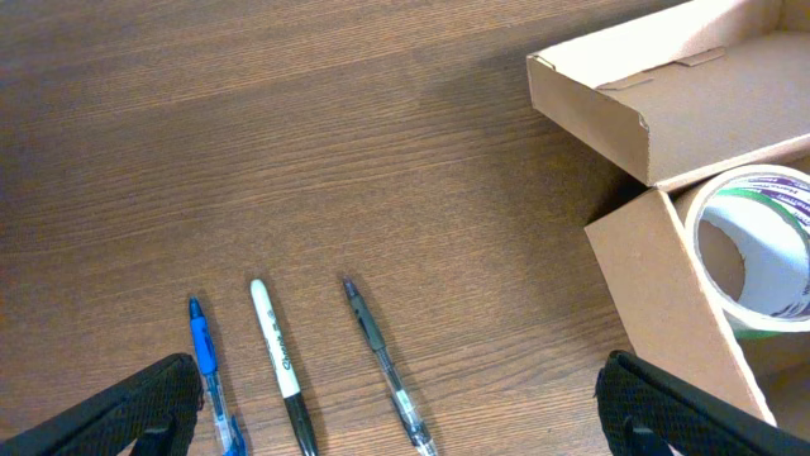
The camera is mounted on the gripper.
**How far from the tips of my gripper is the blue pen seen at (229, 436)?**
about 251 mm

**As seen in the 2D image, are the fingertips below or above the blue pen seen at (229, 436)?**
above

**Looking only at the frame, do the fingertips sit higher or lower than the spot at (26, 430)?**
higher

